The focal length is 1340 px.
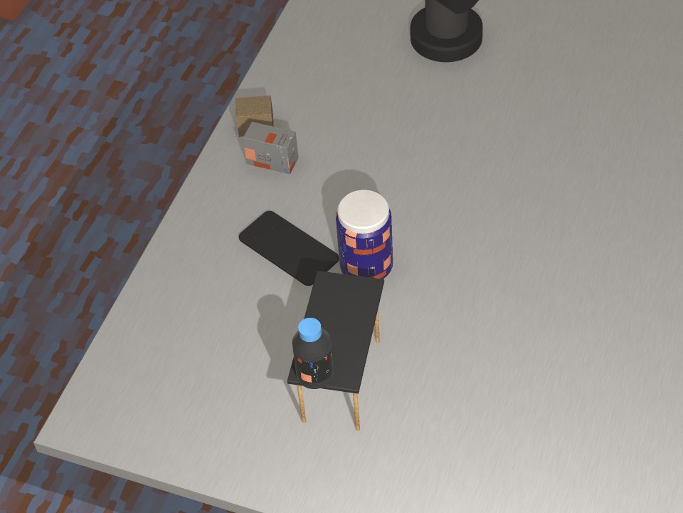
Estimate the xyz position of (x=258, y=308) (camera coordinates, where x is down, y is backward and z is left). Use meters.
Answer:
(0.080, -2.075, 0.129)

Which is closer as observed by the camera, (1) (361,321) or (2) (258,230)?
(1) (361,321)

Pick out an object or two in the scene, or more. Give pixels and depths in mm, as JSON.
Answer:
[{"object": "bottle", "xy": [312, 355], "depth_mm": 1760}]

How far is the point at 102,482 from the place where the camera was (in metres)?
2.66

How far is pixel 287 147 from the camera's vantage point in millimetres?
2202

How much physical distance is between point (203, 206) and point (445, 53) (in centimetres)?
52.6

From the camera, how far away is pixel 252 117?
2.28 meters

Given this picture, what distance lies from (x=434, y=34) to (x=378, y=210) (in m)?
0.52

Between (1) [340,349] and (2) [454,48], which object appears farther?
(2) [454,48]

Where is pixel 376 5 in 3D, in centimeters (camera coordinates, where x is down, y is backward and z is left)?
(-47.1, -251.2, -6.6)

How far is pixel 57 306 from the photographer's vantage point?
2.94m

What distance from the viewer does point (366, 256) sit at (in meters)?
2.03

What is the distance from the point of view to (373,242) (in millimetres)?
2012

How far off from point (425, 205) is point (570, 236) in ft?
0.79

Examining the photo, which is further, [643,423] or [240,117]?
[240,117]

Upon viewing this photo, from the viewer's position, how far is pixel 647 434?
1.90 m

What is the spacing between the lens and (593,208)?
2169 mm

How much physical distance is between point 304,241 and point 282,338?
0.19 meters
